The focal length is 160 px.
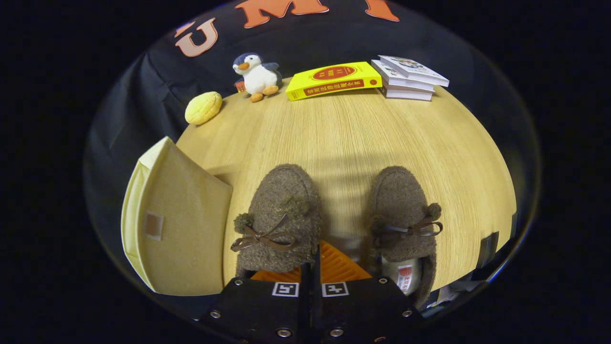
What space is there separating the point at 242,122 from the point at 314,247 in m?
0.454

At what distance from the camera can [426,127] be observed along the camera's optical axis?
0.272 meters

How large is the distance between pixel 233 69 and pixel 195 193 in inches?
31.57

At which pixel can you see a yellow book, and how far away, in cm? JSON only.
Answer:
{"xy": [332, 80], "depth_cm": 33.8}

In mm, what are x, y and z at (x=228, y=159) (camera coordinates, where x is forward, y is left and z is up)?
(344, 199, 52)

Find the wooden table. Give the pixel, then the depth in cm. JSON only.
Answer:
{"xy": [349, 138], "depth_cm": 29.6}

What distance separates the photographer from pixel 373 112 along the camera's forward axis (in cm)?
32.2

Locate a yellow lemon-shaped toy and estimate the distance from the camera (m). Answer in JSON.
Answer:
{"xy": [204, 108], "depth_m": 0.437}

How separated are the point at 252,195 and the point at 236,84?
498 mm

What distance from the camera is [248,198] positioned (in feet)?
0.903

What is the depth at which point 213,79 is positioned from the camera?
0.612 meters

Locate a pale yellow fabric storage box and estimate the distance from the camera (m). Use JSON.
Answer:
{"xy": [182, 224], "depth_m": 0.153}

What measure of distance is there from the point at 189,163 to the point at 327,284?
238mm

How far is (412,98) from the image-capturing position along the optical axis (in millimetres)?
324

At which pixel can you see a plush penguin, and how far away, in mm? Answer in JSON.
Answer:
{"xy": [256, 75], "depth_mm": 397}

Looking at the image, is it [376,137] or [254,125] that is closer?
[376,137]

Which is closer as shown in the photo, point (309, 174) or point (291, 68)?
point (309, 174)

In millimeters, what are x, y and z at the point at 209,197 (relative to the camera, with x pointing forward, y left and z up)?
(219, 167, -36)

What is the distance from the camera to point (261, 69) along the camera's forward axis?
38.9 cm

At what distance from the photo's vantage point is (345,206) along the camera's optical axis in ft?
0.756

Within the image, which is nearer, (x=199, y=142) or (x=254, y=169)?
(x=254, y=169)

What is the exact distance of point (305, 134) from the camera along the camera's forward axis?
32.8cm
